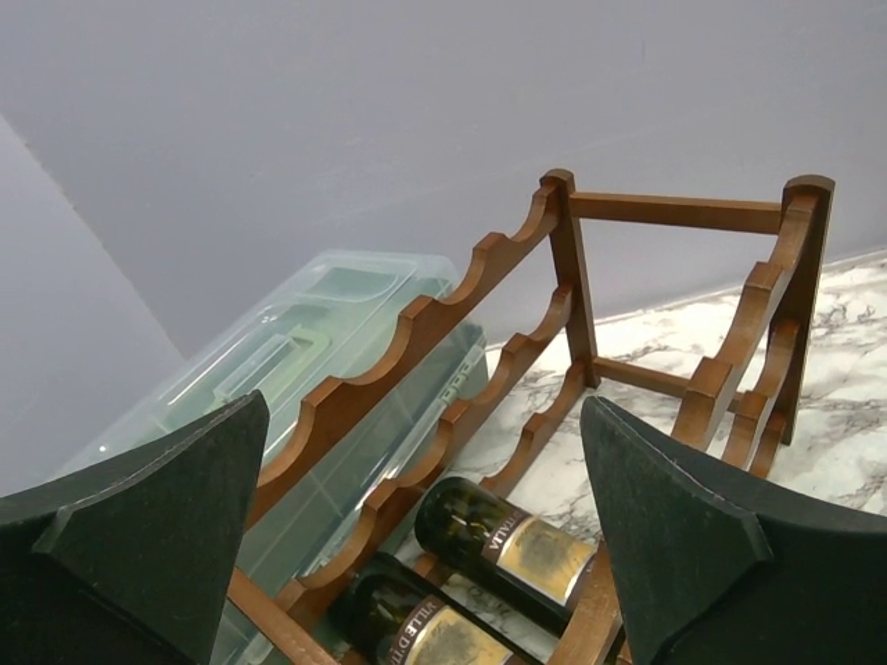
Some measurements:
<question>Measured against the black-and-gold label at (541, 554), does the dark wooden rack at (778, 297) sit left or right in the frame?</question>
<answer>Right.</answer>
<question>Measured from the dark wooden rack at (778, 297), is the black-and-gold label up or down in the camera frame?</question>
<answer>Down.</answer>
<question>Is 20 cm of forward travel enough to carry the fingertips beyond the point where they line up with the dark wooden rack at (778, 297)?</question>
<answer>Yes.</answer>
